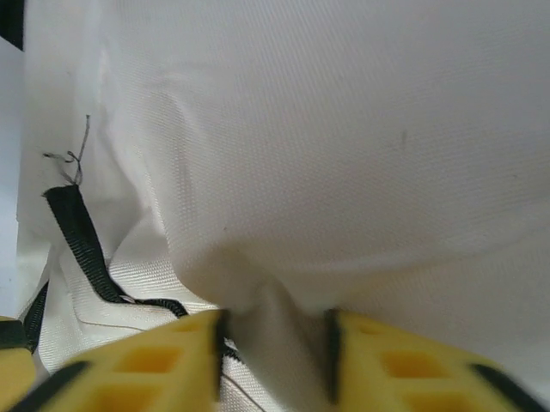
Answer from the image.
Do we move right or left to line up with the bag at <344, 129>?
The bag at <344, 129>? right.

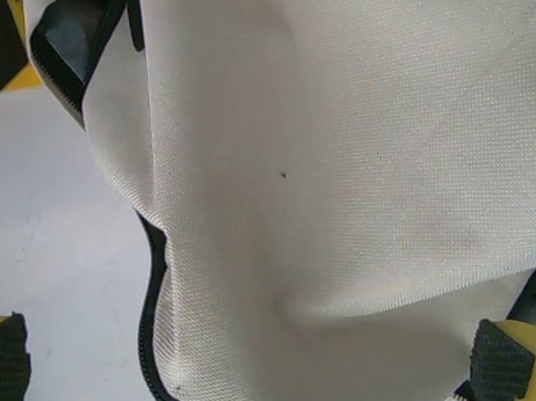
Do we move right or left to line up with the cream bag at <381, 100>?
The cream bag at <381, 100>? right.

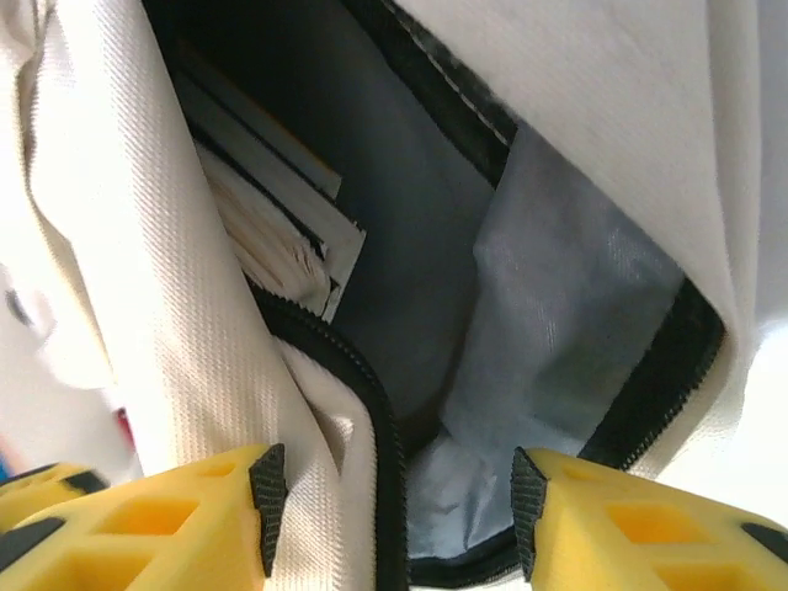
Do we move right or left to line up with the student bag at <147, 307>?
The student bag at <147, 307>? left.

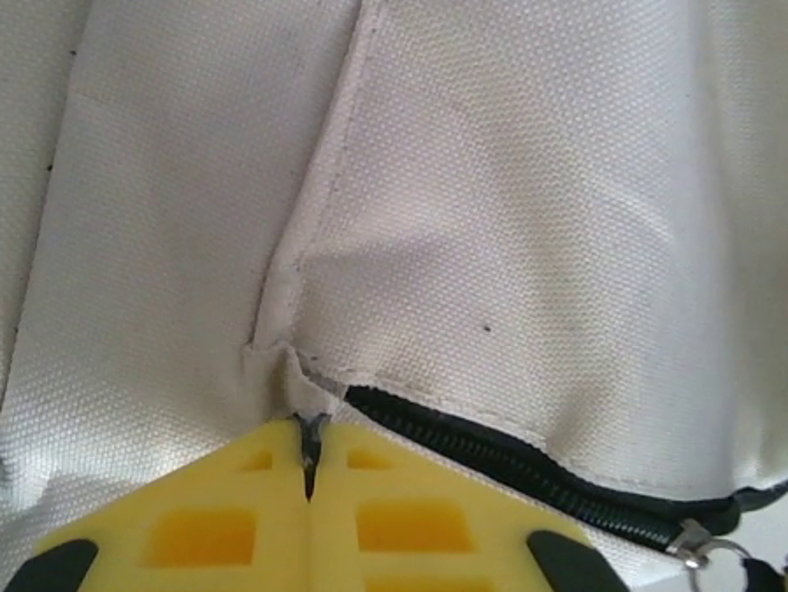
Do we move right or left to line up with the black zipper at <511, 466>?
The black zipper at <511, 466>? right.

